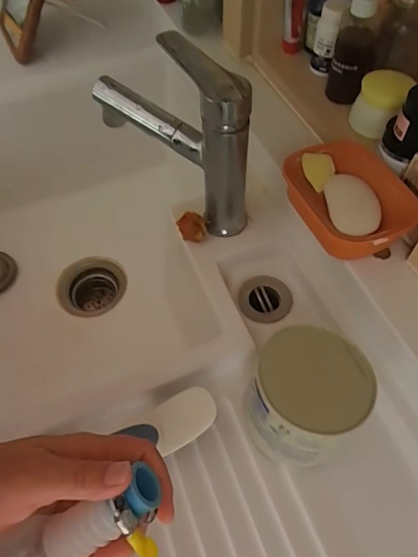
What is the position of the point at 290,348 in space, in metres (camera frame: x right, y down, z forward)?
(0.065, 0.055, 0.350)

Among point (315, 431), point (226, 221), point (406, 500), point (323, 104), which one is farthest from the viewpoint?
point (323, 104)

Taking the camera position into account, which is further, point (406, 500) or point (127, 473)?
point (406, 500)

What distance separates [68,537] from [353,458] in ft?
0.777

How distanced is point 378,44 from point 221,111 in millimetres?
245

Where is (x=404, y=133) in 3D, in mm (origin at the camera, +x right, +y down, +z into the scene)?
(187, -140, 405)

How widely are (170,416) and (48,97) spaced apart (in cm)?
52.9

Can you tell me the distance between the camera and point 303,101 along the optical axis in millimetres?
641

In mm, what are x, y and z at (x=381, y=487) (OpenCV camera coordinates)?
(142, 170, 370)

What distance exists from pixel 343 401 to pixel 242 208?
23.8 centimetres

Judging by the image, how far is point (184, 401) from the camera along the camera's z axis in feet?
1.224

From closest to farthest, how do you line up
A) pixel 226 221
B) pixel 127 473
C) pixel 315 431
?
1. pixel 127 473
2. pixel 315 431
3. pixel 226 221

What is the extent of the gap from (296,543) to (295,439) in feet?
0.313

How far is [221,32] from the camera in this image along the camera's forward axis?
0.627m

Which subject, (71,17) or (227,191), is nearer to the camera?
(227,191)

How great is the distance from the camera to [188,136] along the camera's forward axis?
1.421 ft

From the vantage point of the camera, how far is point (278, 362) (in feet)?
1.126

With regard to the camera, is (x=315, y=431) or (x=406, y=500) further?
(x=406, y=500)

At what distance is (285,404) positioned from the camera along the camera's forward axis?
0.328 meters

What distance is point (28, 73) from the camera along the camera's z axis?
675 millimetres

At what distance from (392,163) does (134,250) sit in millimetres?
608

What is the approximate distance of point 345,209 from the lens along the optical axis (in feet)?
1.482

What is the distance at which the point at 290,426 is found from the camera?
0.327m
